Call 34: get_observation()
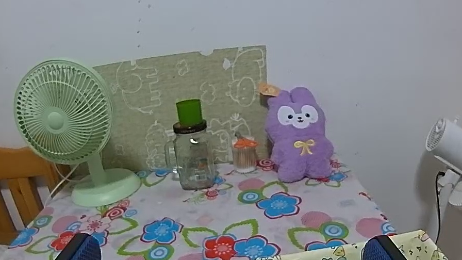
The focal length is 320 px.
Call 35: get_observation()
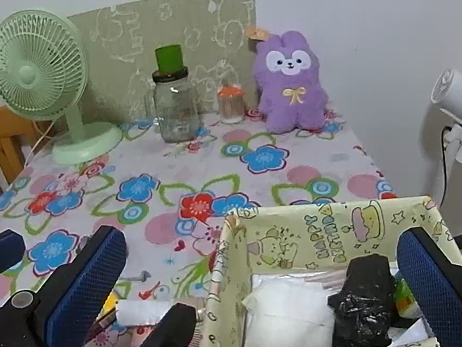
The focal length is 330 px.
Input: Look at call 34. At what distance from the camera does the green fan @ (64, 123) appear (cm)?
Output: 54.4 cm
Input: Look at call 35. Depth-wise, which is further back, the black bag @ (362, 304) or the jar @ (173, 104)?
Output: the jar
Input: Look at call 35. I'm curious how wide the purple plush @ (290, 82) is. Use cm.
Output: 13.1 cm
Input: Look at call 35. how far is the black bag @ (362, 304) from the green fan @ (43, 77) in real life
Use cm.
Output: 58.1 cm
